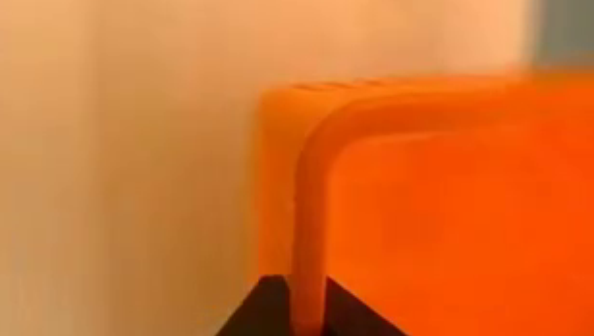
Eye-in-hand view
> Range to the point at (22, 280), in centimetres?
14.4 cm
> Quick one: depth of the point at (292, 286), in centimetres?
8.7 cm
> For this image, determine the depth of the point at (83, 257). In centimetres, please.
15.1 cm
> Depth of the point at (394, 228) minus depth of the point at (390, 333), in centimetres?
8.1 cm
